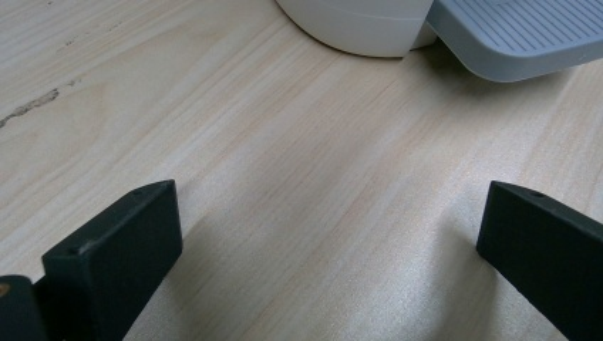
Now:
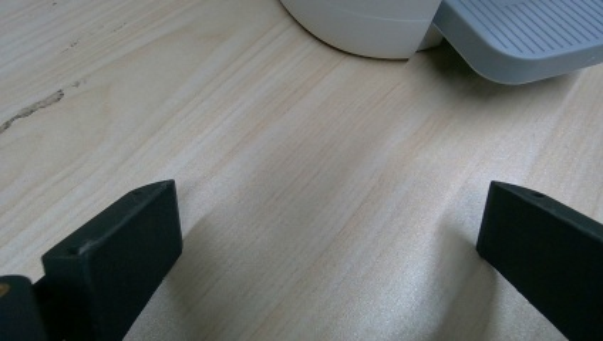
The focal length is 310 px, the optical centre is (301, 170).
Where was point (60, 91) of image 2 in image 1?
[55, 90]
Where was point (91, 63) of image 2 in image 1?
[86, 62]
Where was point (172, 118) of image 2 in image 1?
[167, 117]
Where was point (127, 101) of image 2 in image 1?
[122, 100]
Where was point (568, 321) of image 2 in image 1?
on the gripper
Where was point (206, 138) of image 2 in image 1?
[201, 136]
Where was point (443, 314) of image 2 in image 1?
[435, 311]
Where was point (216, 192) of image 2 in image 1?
[210, 190]
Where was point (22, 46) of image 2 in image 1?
[17, 45]
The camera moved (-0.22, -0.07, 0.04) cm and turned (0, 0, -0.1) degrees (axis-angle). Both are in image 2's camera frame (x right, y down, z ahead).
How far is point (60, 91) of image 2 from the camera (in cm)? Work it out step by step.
Same point in image 1: (55, 90)
Lens distortion: small
Corrected for the turn = (55, 90) rotated by (0, 0, 0.1) degrees = (55, 90)
Shift in x = 55 - 60 = -5 px, too small to triangulate
Estimated depth: about 12.7 cm
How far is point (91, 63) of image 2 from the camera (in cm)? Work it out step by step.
Same point in image 1: (86, 62)
Lens distortion: small
Corrected for the turn = (86, 62) rotated by (0, 0, 0.1) degrees = (86, 62)
Shift in x = 86 - 91 = -5 px, too small to triangulate
Estimated depth: about 13.4 cm
